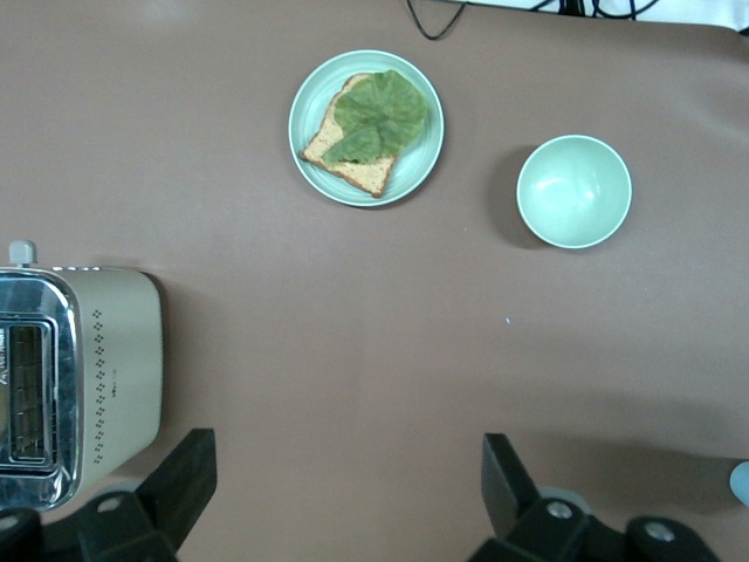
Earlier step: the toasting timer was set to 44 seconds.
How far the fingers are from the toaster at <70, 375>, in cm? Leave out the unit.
41.9
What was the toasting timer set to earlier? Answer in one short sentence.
The toasting timer was set to 44 seconds.
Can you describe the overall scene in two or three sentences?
A brownish-grey tabletop is seen from above, with a mint-green plate holding a slice of bread topped with a green leaf, and an empty mint-green bowl to its right. A cream and chrome toaster sits at the left edge, and some dark cables are visible at the top right. Two black gripper fingers reach in from the bottom of the view.
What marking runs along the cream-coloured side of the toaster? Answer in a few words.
A line of small dark marks
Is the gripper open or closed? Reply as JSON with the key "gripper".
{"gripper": "open"}
